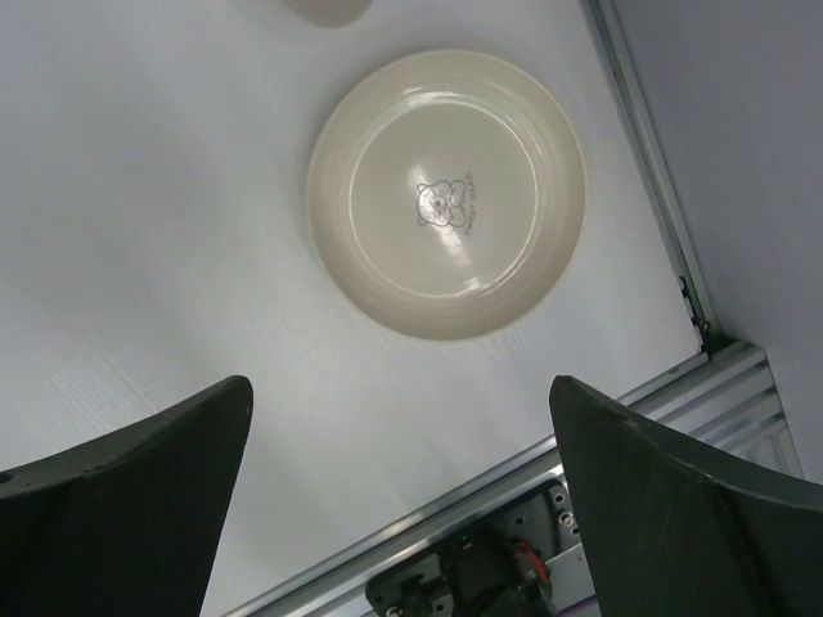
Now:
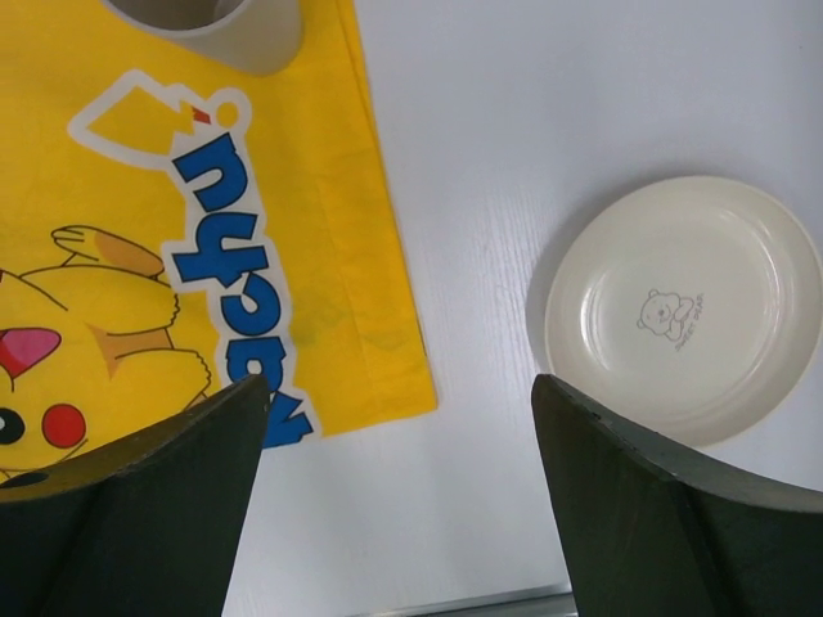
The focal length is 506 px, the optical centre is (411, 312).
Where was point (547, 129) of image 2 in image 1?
[250, 55]
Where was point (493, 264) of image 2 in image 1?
[252, 209]
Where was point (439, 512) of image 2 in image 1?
[303, 464]
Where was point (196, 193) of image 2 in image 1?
out of view
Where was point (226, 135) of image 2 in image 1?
out of view
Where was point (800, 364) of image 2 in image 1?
[580, 210]
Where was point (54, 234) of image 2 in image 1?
out of view
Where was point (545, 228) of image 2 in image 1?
[290, 156]
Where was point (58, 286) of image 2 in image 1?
out of view
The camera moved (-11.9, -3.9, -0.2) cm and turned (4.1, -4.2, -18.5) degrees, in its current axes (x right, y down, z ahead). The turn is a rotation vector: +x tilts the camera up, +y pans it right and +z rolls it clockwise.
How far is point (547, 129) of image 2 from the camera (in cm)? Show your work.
In image 1: (250, 55)
Lens distortion: small
With the camera's turn undone = (250, 55) rotated by (-4.1, 4.2, 18.5) degrees = (373, 72)
Disparity in x = 373 - 547 = -174 px
Pixels from centre = 373 - 411 = -38 px
Depth = (focal length * move right - pixels from centre * move ahead) / disparity = (506 * (-11.9) - (-38) * (-0.2)) / (-174) = (-6021.4 - 7.6) / (-174) = -6029 / (-174) = 34.6 cm
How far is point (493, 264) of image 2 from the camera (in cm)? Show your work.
In image 1: (252, 209)
Lens distortion: small
With the camera's turn undone = (252, 209) rotated by (-4.1, 4.2, 18.5) degrees = (327, 209)
Disparity in x = 327 - 493 = -166 px
Pixels from centre = 327 - 411 = -84 px
Depth = (focal length * move right - pixels from centre * move ahead) / disparity = (506 * (-11.9) - (-84) * (-0.2)) / (-166) = (-6021.4 - 16.8) / (-166) = -6038.2 / (-166) = 36.4 cm
